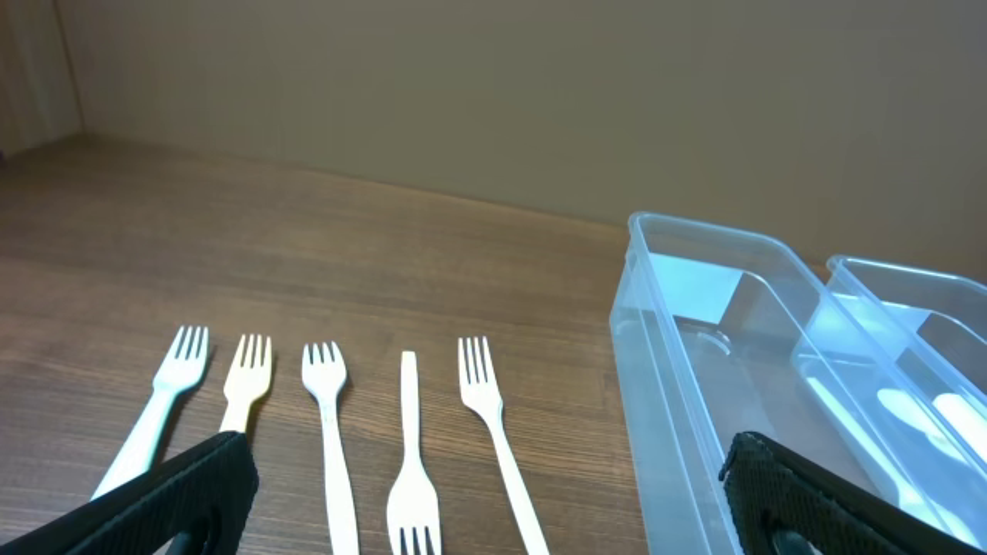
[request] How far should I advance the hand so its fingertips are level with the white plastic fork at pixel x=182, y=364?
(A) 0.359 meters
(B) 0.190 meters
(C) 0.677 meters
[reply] B
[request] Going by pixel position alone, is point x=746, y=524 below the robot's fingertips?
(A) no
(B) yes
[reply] B
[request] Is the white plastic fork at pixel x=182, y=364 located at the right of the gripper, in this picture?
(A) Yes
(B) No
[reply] B
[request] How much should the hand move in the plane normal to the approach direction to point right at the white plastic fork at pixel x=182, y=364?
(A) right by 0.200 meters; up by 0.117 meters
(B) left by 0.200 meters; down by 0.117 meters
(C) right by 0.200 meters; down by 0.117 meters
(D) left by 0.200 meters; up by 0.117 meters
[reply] B
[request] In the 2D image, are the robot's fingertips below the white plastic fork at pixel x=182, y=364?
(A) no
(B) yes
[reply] B
